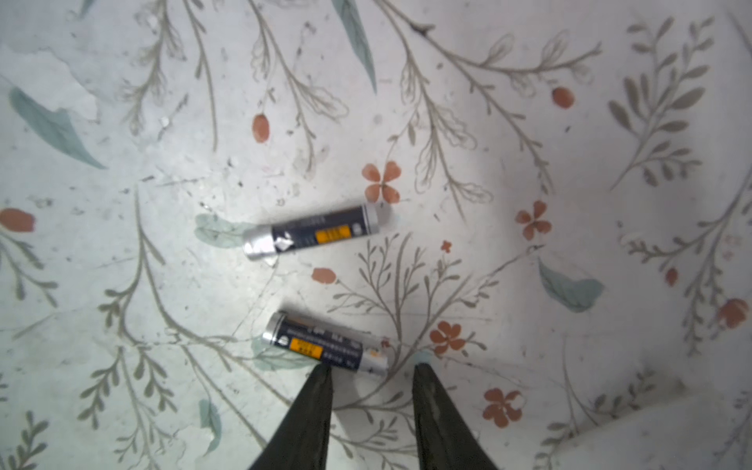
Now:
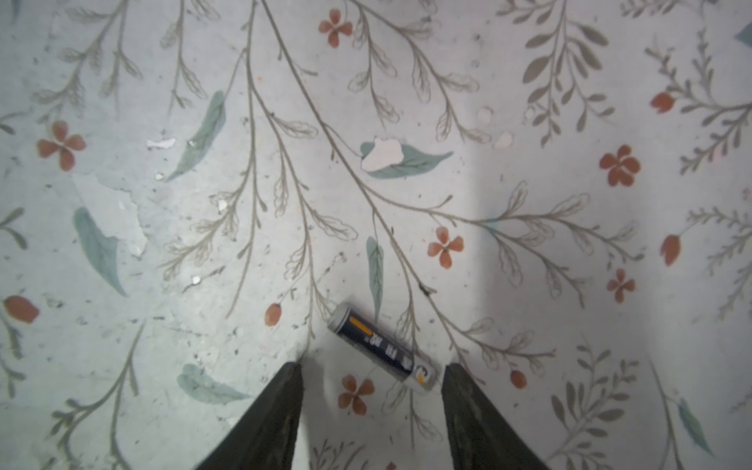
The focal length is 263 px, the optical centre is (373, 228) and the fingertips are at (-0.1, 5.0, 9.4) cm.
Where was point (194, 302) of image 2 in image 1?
[174, 147]
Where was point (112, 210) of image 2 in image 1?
[43, 78]
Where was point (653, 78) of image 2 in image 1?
out of view
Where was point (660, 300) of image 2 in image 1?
out of view
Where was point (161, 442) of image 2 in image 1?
[209, 300]
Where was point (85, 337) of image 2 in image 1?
[89, 225]
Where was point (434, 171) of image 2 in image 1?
out of view
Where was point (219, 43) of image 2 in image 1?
out of view
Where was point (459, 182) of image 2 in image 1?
out of view
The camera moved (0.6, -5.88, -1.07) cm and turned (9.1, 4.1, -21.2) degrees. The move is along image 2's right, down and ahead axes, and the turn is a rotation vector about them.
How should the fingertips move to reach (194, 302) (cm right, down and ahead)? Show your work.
Match in image 1: (174, 147)
Lens distortion: small
With the camera's turn undone = (174, 147) rotated by (-9.1, -4.1, 21.2) degrees = (192, 119)
Shift in y = 119 - 302 = -183 px
Pixels from centre = 119 - 228 = -109 px
Depth = (focal length × move down - pixels from centre × move ahead) / shift = (263 × (-5.88) - (-109) × (-1.07)) / (-183) = (-1546.44 - 116.63) / (-183) = -1663.07 / (-183) = 9.1 cm
Right of the camera ≈ -6.3 cm
Down from the camera ≈ 2.4 cm
From the fingertips = (right, down, depth) - fingertips = (-6.3, 2.4, 9.1) - (-0.1, 5.0, 9.4) = (-6.2, -2.6, -0.3) cm
Would closing now pinch that exact spot? no
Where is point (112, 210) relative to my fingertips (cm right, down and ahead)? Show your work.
Match in image 1: (43, 78)
Lens distortion: small
With the camera's turn undone = (43, 78) rotated by (-9.1, -4.1, 21.2) degrees = (101, 13)
Shift in y = 13 - 210 = -197 px
Pixels from centre = 13 - 228 = -215 px
Depth = (focal length × move down - pixels from centre × move ahead) / shift = (263 × (-5.88) - (-215) × (-1.07)) / (-197) = (-1546.44 - 230.05) / (-197) = -1776.49 / (-197) = 9.0 cm
Right of the camera = (x - centre x) × depth / focal length = (112 - 373) × 9.0 / 263 = -8.9 cm
Down from the camera = (y - centre y) × depth / focal length = (210 - 228) × 9.0 / 263 = -0.6 cm
From the fingertips = (right, down, depth) - fingertips = (-8.9, -0.6, 9.0) - (-0.1, 5.0, 9.4) = (-8.8, -5.6, -0.4) cm
Would closing now pinch that exact spot? no
